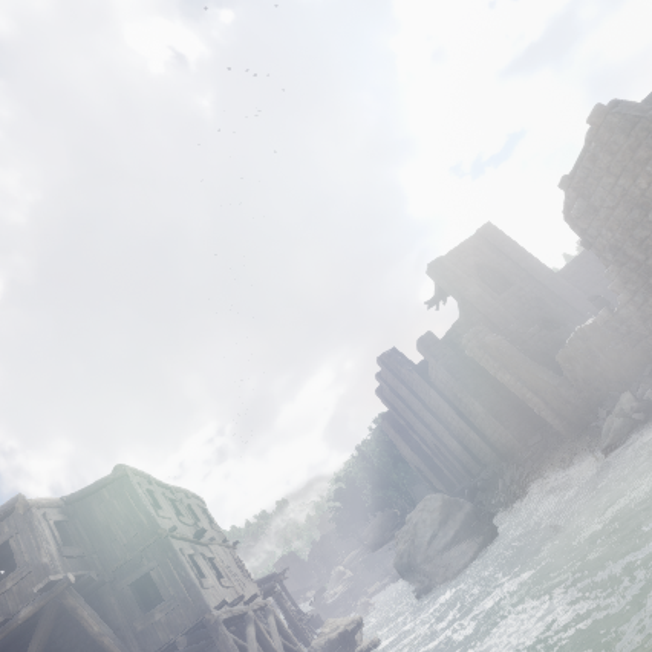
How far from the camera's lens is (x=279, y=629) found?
868 inches

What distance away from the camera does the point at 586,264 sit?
3604 centimetres

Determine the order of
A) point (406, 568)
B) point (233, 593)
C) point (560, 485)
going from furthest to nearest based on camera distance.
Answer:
point (406, 568), point (560, 485), point (233, 593)

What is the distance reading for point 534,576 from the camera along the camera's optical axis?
15413mm

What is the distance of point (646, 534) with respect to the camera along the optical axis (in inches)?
463

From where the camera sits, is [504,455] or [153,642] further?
[504,455]

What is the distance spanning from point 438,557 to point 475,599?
439 inches

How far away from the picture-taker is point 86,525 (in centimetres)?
1566

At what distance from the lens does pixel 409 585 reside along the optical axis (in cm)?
3249

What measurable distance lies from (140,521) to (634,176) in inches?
736

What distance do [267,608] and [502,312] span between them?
76.3 ft

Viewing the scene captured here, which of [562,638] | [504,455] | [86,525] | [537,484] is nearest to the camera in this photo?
[562,638]

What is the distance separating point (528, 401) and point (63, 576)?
23451 millimetres

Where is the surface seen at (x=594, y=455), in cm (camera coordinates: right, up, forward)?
(1027, -498, 2029)

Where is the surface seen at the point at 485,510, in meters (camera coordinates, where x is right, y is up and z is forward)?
(10.12, -11.87, 33.21)

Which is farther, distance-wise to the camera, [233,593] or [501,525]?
[501,525]

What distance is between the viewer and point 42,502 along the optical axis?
1453 cm

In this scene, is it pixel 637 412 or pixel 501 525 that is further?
pixel 501 525

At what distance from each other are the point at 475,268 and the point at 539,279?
4.21m

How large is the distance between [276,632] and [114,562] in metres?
8.32

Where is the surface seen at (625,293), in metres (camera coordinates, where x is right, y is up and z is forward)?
(10.41, 1.19, 18.39)

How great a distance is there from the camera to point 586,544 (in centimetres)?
1430

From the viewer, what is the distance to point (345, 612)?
4848cm
